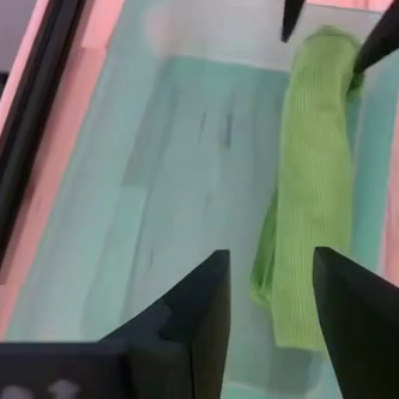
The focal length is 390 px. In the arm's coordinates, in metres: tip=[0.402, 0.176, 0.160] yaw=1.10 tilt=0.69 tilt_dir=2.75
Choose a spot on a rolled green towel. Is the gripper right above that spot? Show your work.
Rolled green towel: pixel (317, 187)
Going straight down, the gripper lands at: (264, 305)
Gap right in the image ~ 0.033 m
Gap up in the image ~ 0.067 m
Image right, in the arm's axes = (cos(yaw), sin(yaw)) = (cos(1.10), sin(1.10)) = (0.454, 0.891)
Image up, in the arm's axes = (-sin(yaw), cos(yaw)) = (-0.891, 0.454)
Move = gap right * image right + gap up * image up = 0.033 * (0.454, 0.891) + 0.067 * (-0.891, 0.454) = (-0.045, 0.060) m
Goal = tip + move = (0.402, 0.176) + (-0.045, 0.060) = (0.357, 0.236) m
Length of the move = sqrt((-0.045)**2 + 0.060**2) = 0.075 m
Lined up (within 0.02 m)? 0.075 >= 0.02, so no
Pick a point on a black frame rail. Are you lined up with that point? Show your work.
Black frame rail: pixel (28, 147)
Going straight down, the gripper lands at: (264, 305)
Gap right in the image ~ -0.177 m
Gap up in the image ~ 0.116 m
Image right, in the arm's axes = (cos(yaw), sin(yaw)) = (cos(1.10), sin(1.10)) = (0.454, 0.891)
Image up, in the arm's axes = (-sin(yaw), cos(yaw)) = (-0.891, 0.454)
Move = gap right * image right + gap up * image up = -0.177 * (0.454, 0.891) + 0.116 * (-0.891, 0.454) = (-0.184, -0.105) m
Goal = tip + move = (0.402, 0.176) + (-0.184, -0.105) = (0.218, 0.071) m
Length of the move = sqrt((-0.184)**2 + (-0.105)**2) = 0.212 m
Lined up (within 0.02 m)? 0.212 >= 0.02, so no
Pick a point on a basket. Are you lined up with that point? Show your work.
Basket: pixel (171, 206)
Going straight down, the gripper lands at: (264, 305)
Gap right in the image ~ -0.066 m
Gap up in the image ~ 0.071 m
Image right, in the arm's axes = (cos(yaw), sin(yaw)) = (cos(1.10), sin(1.10)) = (0.454, 0.891)
Image up, in the arm's axes = (-sin(yaw), cos(yaw)) = (-0.891, 0.454)
Move = gap right * image right + gap up * image up = -0.066 * (0.454, 0.891) + 0.071 * (-0.891, 0.454) = (-0.093, -0.027) m
Goal = tip + move = (0.402, 0.176) + (-0.093, -0.027) = (0.309, 0.149) m
Length of the move = sqrt((-0.093)**2 + (-0.027)**2) = 0.097 m
Lined up (within 0.02 m)? 0.097 >= 0.02, so no
